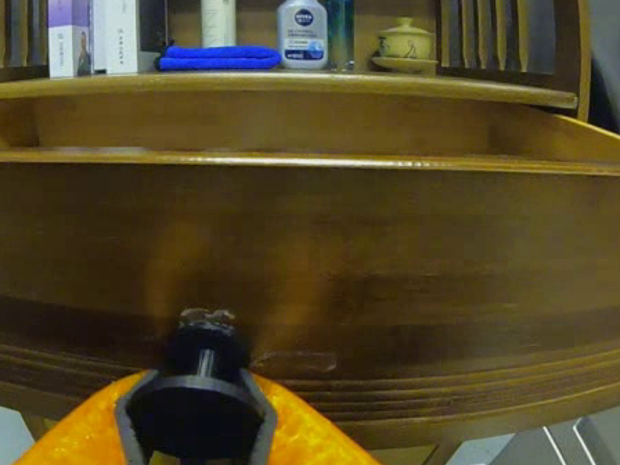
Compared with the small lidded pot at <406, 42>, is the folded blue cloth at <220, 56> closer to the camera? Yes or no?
yes
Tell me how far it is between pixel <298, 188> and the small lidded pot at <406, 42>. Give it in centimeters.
48.1cm
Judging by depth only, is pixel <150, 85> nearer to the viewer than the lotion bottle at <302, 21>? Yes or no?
yes
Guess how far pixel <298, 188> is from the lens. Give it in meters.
0.127m
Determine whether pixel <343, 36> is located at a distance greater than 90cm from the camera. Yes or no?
no
